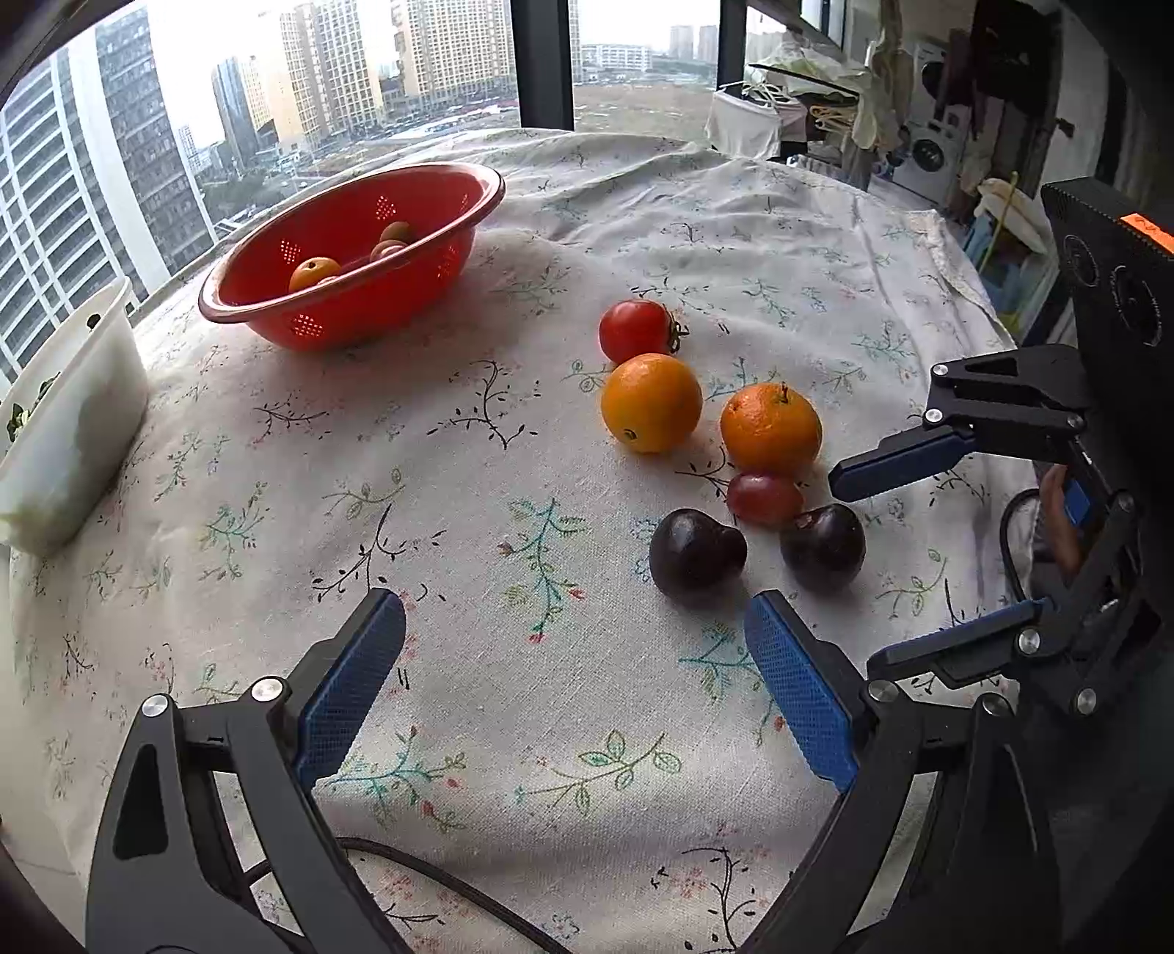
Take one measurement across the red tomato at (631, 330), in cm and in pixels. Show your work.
Physical size ≈ 3.9 cm
Edges: (599, 337), (675, 321)
Size in the image = √((675 - 599)² + (337 - 321)²) = 78 px
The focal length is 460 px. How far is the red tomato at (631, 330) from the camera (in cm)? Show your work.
Depth = focal length × physical size / size in the image = 460 × 3.9 / 78 = 23.0 cm
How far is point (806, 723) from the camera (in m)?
0.076
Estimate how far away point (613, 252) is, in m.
0.308
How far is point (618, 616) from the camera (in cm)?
15.7
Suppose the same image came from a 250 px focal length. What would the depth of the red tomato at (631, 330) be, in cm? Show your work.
Depth = focal length × physical size / size in the image = 250 × 3.9 / 78 = 12.5 cm
